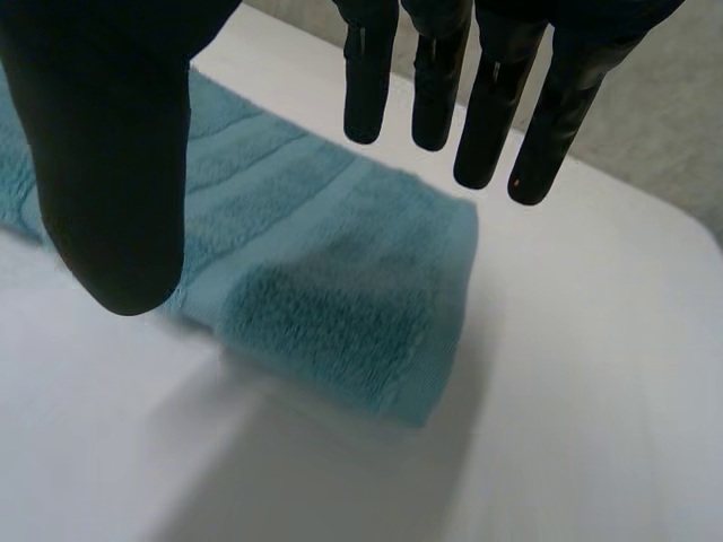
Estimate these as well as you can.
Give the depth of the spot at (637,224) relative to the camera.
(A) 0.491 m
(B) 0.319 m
A
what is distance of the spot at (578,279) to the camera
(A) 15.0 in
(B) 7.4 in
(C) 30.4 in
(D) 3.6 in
A
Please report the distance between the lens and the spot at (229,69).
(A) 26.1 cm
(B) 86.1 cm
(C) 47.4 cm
C
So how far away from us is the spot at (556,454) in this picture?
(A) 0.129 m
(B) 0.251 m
B
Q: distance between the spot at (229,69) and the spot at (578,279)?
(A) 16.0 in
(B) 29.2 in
A
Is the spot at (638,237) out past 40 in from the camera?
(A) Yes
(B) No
B
